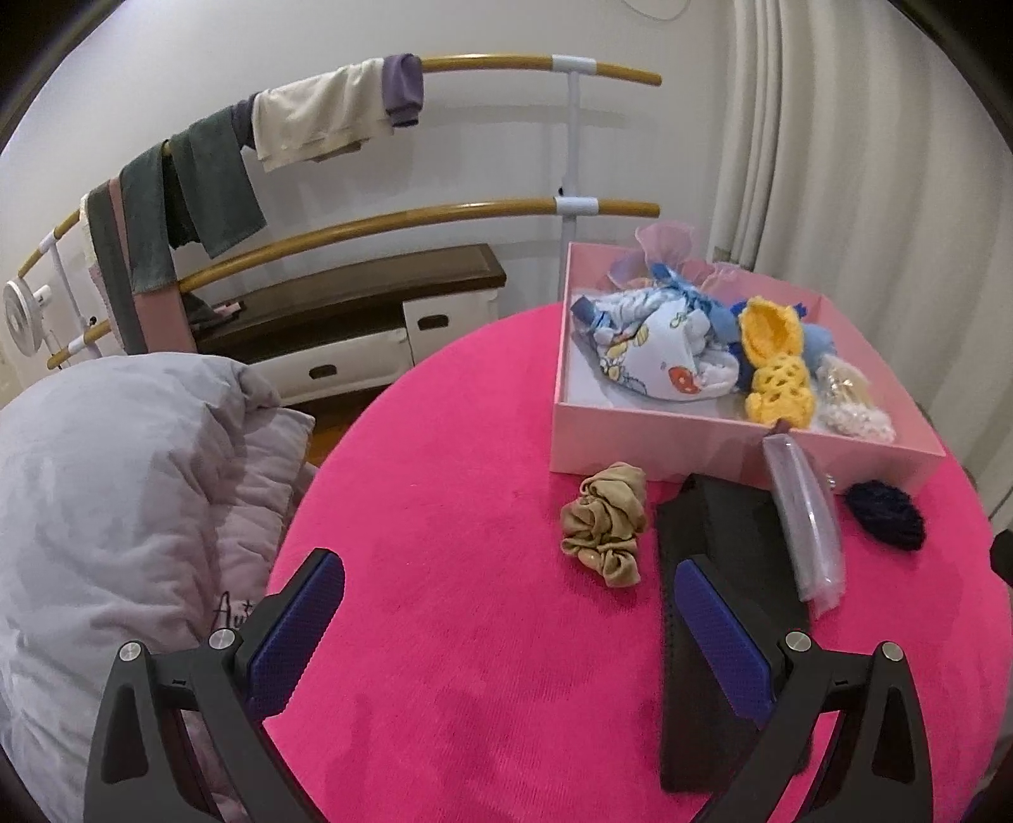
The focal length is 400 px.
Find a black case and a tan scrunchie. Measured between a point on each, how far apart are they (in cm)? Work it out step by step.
Black case: pixel (737, 538), depth ≈ 14.9 cm
Tan scrunchie: pixel (605, 523), depth ≈ 16.2 cm
Offset in the image plane ≈ 6.0 cm
Depth offset = 16.2 - 14.9 = 1.3 cm
Total distance = √(offset in the image plane² + depth offset²) = √(6.0² + 1.3²) = 6.1 cm
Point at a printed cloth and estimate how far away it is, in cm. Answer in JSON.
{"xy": [659, 361], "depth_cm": 21.0}
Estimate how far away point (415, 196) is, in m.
1.173
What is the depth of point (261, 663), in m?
0.060
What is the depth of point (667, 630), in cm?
14.5
